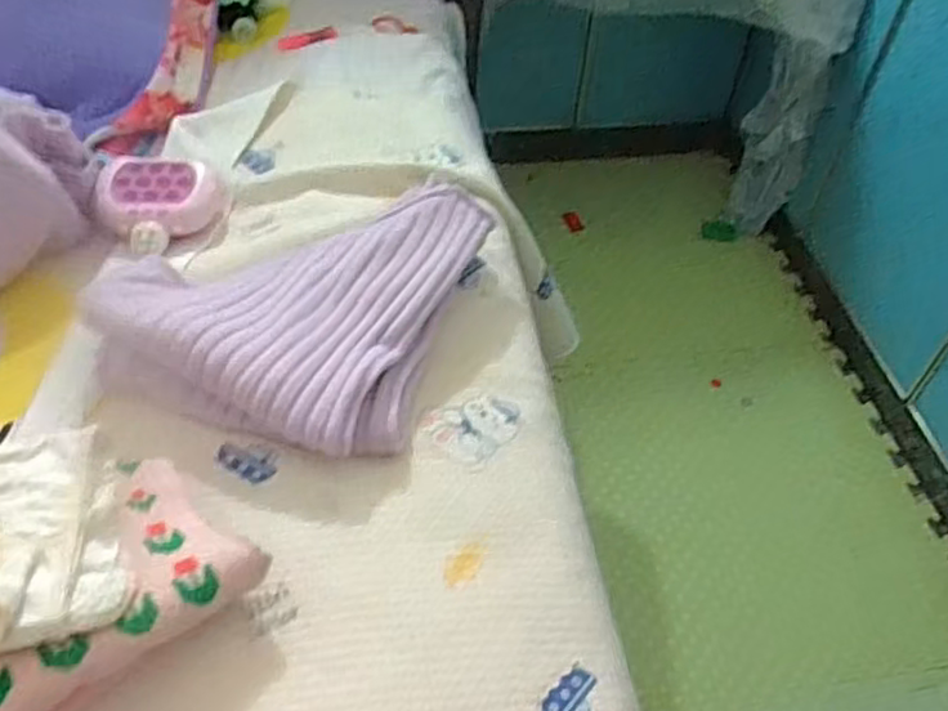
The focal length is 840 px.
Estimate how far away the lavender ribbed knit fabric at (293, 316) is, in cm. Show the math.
Endpoints: (85, 318), (493, 217)
True size ~ 37.2 cm
Size in the image = sqrt((493 - 85)**2 + (318 - 217)**2) = 420 px
Depth = focal length * true size / size in the image = 840 * 37.2 / 420 = 74.4 cm
